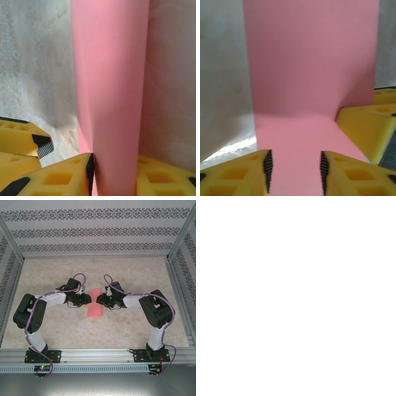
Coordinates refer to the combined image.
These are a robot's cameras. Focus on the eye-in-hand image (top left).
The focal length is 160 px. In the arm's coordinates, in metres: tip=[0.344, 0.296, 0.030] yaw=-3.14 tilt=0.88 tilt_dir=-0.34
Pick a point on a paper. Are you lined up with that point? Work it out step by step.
Paper: at (113, 81)
Going straight down, the gripper lands at: (109, 160)
Gap right in the picture ≈ 0.016 m
Gap up in the picture ≈ 0.047 m
Picture right, in the arm's axes = (cos(yaw), sin(yaw)) = (cos(-3.14), sin(-3.14)) = (-1.000, -0.002)
Picture up, in the arm's axes = (-sin(yaw), cos(yaw)) = (0.002, -1.000)
Move = gap right × picture right + gap up × picture up = 0.016 × (-1.000, -0.002) + 0.047 × (0.002, -1.000) = (-0.016, -0.047) m
New position = tip + move = (0.344, 0.296) + (-0.016, -0.047) = (0.328, 0.249) m
Distance to move = √((-0.016)² + (-0.047)²) = 0.050 m
Lined up (within 0.02 m)? 0.050 ≥ 0.02, so no
